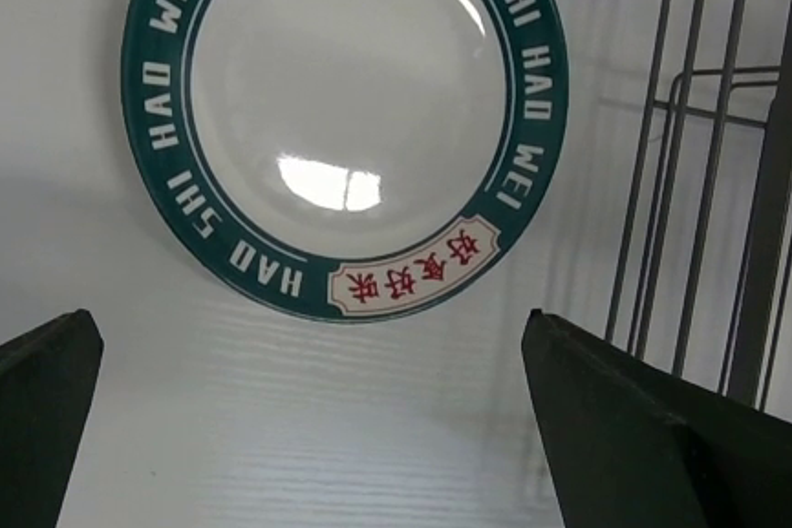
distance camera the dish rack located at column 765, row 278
About 8.8 inches.
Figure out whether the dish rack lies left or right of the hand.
Right.
